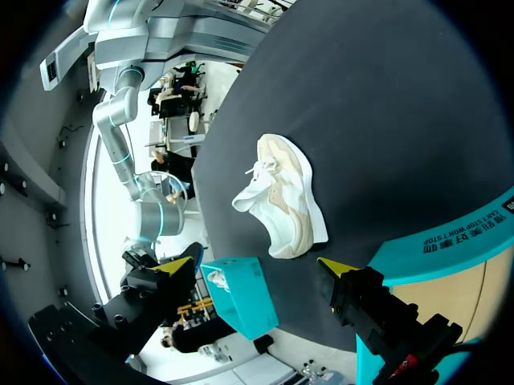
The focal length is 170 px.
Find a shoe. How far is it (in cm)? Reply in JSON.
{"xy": [285, 200], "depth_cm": 30.4}
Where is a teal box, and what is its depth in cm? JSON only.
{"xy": [241, 305], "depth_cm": 48.0}
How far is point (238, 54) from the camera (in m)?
0.65
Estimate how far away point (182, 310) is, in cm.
199.7
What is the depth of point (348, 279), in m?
0.06
